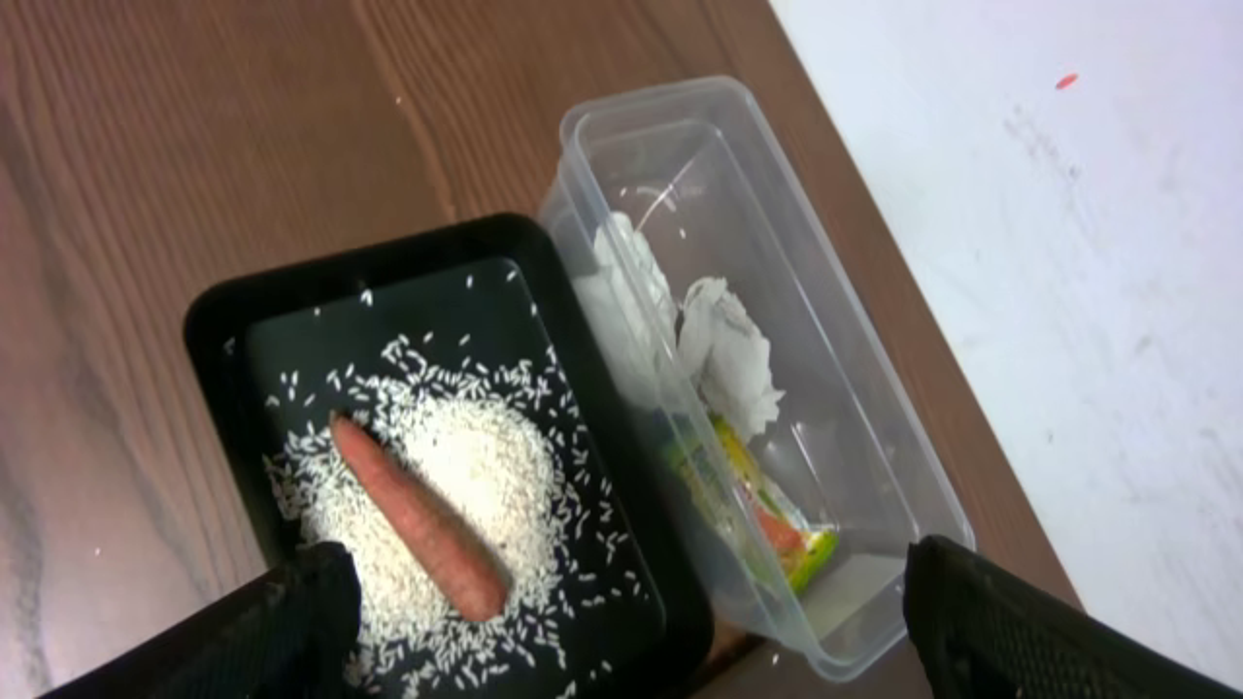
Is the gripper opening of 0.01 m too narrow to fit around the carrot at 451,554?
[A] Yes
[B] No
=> A
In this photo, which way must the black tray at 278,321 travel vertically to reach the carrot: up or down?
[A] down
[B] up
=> A
